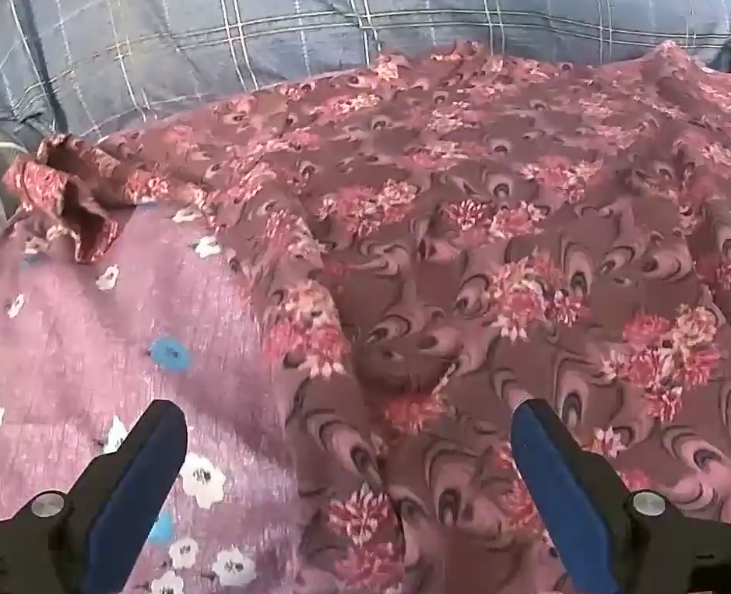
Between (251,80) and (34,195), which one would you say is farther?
(251,80)

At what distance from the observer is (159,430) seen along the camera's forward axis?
0.093 metres

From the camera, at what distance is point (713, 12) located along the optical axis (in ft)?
1.418

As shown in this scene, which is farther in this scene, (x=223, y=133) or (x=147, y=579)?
(x=223, y=133)

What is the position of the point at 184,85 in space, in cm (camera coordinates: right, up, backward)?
(-18.7, 21.9, -43.9)

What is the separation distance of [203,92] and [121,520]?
47.0cm

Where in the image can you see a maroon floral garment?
(450,232)

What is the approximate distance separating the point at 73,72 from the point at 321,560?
1.723ft

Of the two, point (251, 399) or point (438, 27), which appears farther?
point (438, 27)

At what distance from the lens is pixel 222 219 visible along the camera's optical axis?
26.6 centimetres

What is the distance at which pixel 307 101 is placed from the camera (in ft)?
1.369

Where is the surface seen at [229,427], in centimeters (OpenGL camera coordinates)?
(-5.9, -5.7, -19.8)

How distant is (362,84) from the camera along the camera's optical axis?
1.418 feet

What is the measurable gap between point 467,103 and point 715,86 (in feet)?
0.921

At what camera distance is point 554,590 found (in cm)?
14.2

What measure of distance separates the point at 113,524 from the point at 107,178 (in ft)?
0.919

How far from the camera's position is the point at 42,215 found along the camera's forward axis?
0.904ft

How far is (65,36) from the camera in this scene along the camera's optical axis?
39.3cm
